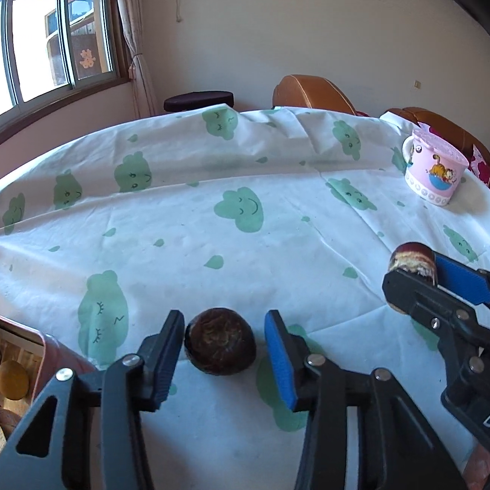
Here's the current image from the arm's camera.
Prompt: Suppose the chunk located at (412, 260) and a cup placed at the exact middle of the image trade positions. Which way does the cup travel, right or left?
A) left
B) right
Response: B)

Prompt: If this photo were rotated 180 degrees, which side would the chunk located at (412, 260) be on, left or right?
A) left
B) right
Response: A)

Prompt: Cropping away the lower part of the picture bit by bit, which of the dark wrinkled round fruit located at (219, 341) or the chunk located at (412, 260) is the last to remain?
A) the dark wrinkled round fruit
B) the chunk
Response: B)

